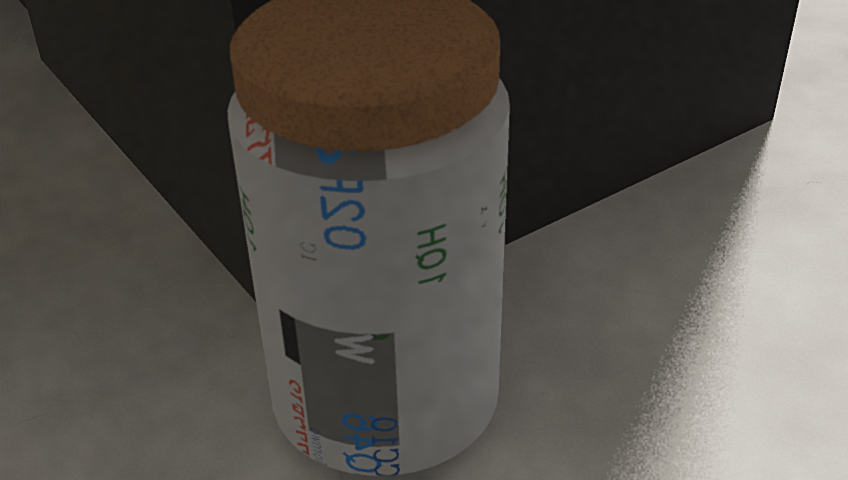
Next: the jar at (x=374, y=222) or the spot at (x=739, y=41), which is closer to the camera?
jar at (x=374, y=222)
Say whether the spot at (x=229, y=72) sits closer to the lens than the spot at (x=254, y=53) does. Yes or no?
No
Checking: how far is the spot at (x=490, y=393) from my camera right now? Give it in inches.
12.2
Which is at less depth: the spot at (x=691, y=440) or the spot at (x=435, y=218)?
spot at (x=435, y=218)
